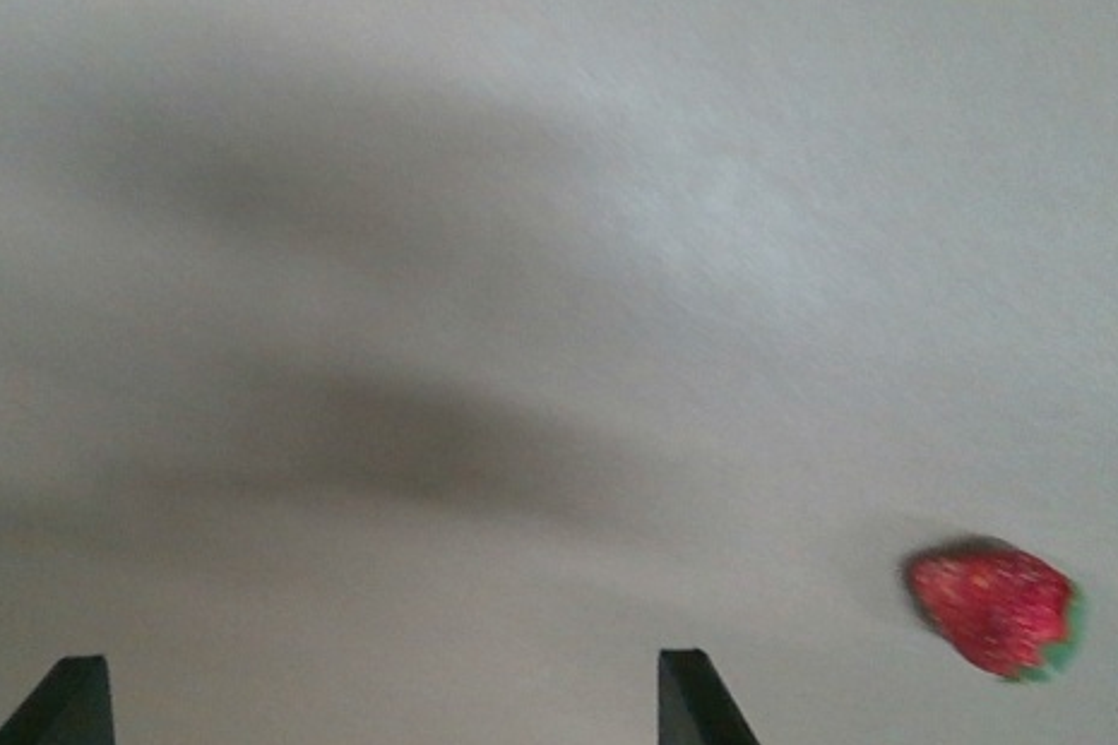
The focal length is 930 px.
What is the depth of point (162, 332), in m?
0.240
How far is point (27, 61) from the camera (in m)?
0.230
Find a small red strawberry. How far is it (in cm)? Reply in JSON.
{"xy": [1011, 614], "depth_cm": 22.7}
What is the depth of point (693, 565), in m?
0.247
